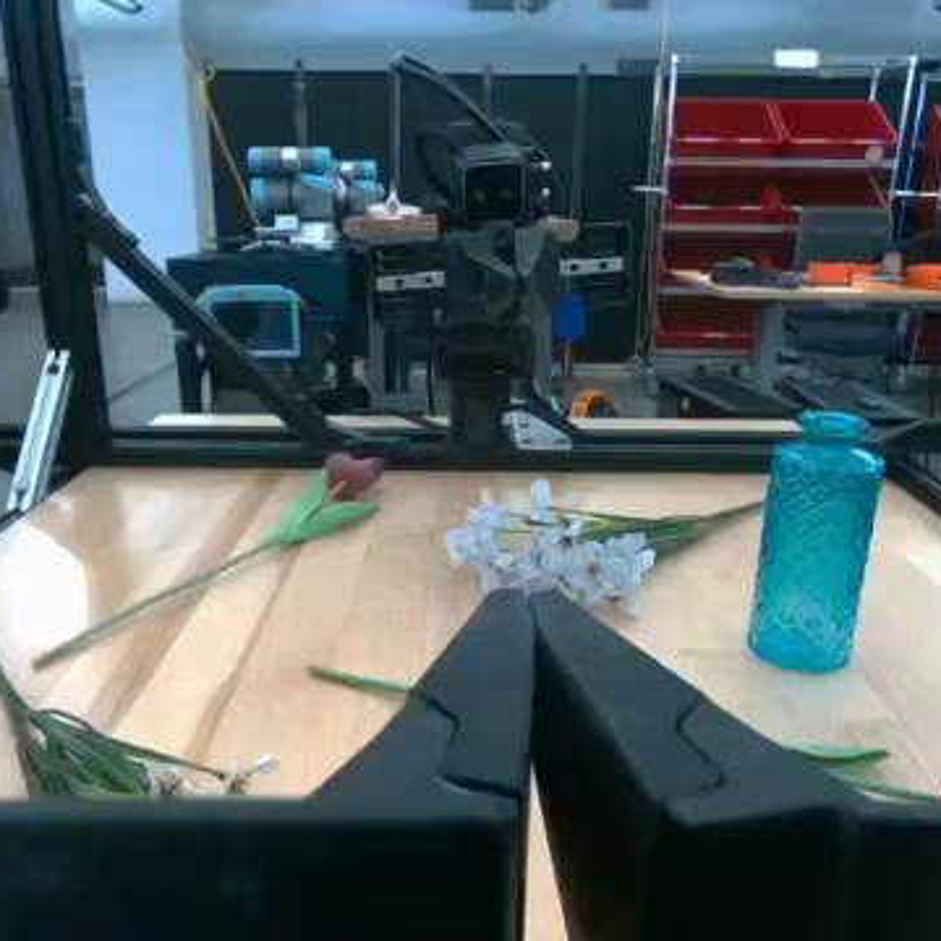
Which way, right or left, should you tell someone standing behind the camera and facing the same way to turn so the blue vase is straight ahead?
right
Imagine wiping the image blank with a sideways stroke beginning at the right border. Does the blue vase vanish ahead of the centre point?
yes
